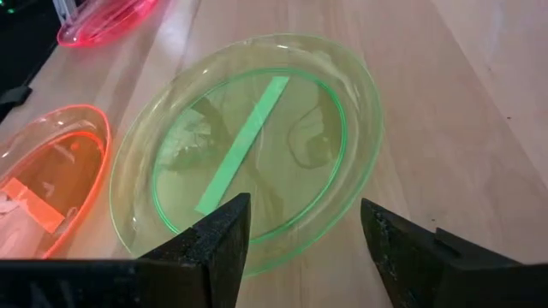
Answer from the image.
The forward distance from the fingertips along the tool axis to the orange plate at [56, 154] is 4.5 inches.
The horizontal offset in the image from the tool tip to the orange plate is 7.4 inches left.
